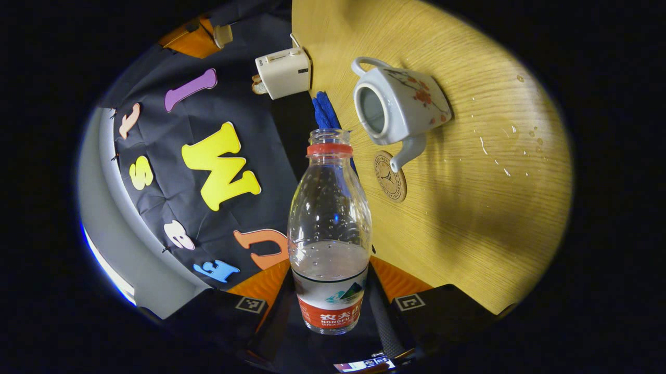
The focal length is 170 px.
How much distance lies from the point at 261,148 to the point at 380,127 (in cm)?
51.9

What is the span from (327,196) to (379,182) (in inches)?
6.95

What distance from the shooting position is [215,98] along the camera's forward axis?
423 millimetres

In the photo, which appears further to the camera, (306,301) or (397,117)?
(306,301)

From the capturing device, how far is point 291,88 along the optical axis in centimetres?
40.8

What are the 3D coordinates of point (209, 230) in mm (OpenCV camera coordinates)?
(-554, 211, 585)

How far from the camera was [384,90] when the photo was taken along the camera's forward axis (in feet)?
0.214

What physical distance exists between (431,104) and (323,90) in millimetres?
362

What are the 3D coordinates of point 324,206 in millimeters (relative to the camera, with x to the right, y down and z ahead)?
(-4, 10, 88)

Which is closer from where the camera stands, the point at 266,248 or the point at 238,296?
the point at 238,296

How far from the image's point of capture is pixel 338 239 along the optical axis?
0.287 feet

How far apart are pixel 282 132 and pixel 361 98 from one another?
490mm

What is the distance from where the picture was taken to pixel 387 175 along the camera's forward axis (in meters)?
0.214

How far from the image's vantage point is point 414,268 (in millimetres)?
219

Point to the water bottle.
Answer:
(329, 228)

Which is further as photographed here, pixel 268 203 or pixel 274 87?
pixel 268 203

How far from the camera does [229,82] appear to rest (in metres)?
0.416

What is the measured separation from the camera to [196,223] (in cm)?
56.3
